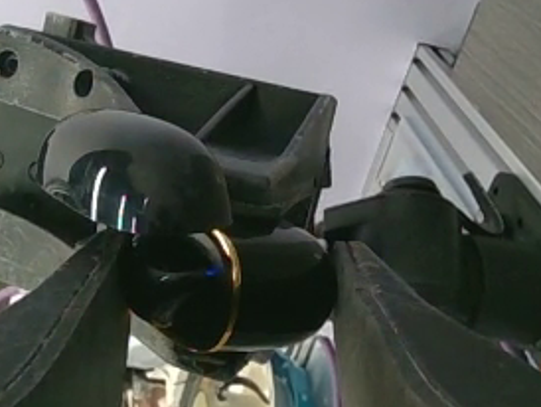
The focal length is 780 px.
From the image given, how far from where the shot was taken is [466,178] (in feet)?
1.867

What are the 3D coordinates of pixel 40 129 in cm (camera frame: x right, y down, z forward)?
(-6.9, -2.2, 23.0)

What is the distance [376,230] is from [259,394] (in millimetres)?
502

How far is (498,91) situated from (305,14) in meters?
0.192

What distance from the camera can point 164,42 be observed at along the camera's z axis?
675 millimetres

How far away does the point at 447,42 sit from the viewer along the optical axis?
71.7cm

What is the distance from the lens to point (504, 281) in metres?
0.445

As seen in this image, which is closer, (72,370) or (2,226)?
(72,370)

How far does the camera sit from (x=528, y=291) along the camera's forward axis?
449 millimetres

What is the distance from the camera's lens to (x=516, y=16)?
570mm

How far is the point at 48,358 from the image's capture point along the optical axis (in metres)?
0.085

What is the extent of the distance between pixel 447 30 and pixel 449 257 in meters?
0.354

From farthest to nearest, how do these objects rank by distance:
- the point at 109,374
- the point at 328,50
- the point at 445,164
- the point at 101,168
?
the point at 328,50 > the point at 445,164 > the point at 101,168 > the point at 109,374

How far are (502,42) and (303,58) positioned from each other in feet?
0.627

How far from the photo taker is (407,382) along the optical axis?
0.259 feet

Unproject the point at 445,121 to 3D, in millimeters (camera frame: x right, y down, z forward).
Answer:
(145, -69, 646)

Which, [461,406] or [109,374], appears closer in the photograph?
[461,406]

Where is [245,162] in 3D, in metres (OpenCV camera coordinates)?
(-0.005, -0.008, 0.149)

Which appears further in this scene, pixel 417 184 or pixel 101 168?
pixel 417 184

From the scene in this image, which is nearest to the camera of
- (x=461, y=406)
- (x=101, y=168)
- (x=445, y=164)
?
(x=461, y=406)

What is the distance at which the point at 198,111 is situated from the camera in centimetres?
20.9

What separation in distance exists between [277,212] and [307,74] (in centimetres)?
58.7

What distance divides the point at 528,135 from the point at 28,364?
0.503 metres
